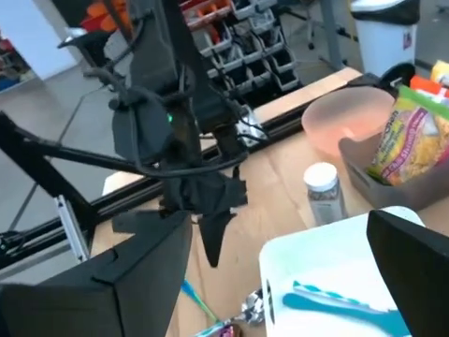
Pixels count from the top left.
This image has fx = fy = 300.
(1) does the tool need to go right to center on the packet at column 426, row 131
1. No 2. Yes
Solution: 2.
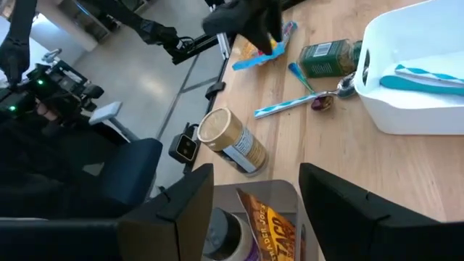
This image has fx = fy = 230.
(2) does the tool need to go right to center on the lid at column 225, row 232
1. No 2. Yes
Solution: 1.
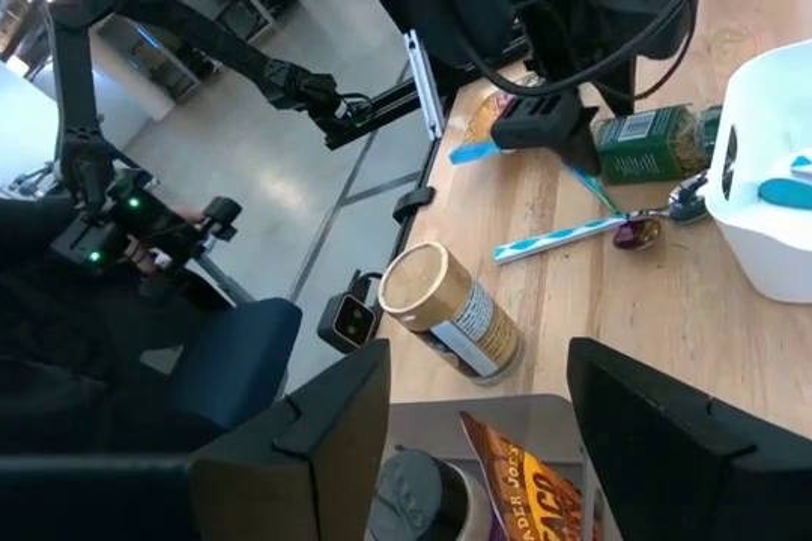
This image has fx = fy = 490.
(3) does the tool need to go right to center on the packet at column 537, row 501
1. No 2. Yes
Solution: 2.
